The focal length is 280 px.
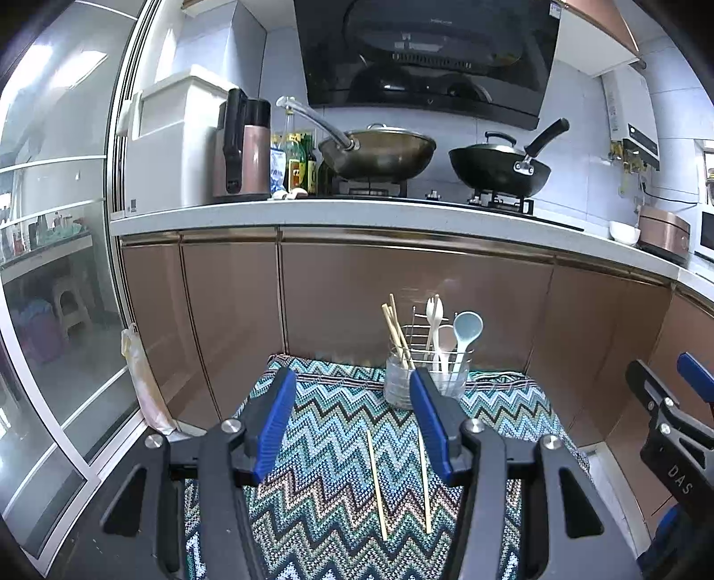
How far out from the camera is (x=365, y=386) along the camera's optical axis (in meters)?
0.516

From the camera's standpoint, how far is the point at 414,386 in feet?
0.362

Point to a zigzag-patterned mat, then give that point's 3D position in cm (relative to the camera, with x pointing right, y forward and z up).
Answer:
(321, 514), at (-4.0, 26.5, -26.8)

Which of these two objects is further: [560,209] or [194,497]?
[560,209]

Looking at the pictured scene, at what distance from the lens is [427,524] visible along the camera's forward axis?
0.245m

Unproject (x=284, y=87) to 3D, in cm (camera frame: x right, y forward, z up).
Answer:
(-28.5, 85.4, 87.9)

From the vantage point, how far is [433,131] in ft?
2.848

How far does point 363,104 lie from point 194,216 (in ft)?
2.428

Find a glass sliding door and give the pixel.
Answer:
(53, 267)

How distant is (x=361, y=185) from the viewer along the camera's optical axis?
761 mm

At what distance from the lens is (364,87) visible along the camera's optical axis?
29.96 inches

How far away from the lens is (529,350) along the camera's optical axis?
53.1 centimetres

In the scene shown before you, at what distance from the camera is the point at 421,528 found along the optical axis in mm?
242

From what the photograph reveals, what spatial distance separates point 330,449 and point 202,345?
45.7 centimetres

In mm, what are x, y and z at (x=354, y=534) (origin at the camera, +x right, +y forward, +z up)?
(1, 238, -280)

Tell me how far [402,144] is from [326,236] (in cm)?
32.0

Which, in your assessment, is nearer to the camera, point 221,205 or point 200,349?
point 221,205

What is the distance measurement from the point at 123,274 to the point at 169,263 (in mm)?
231

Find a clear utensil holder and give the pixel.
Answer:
[398,383]

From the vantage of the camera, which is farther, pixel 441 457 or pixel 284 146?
pixel 284 146
